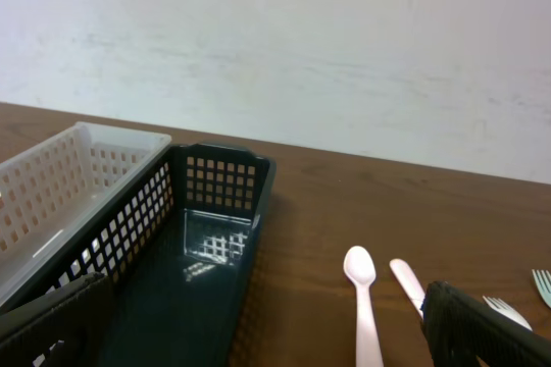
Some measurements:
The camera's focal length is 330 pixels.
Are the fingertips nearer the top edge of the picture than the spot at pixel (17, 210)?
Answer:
No.
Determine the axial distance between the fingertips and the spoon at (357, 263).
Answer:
Approximately 8.4 inches.
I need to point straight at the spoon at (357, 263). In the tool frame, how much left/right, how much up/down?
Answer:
Right: 3.8 inches and down: 6.1 inches.
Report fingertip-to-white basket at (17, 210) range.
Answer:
Approximately 12.8 inches.
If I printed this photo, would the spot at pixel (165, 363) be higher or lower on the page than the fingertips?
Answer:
Lower.
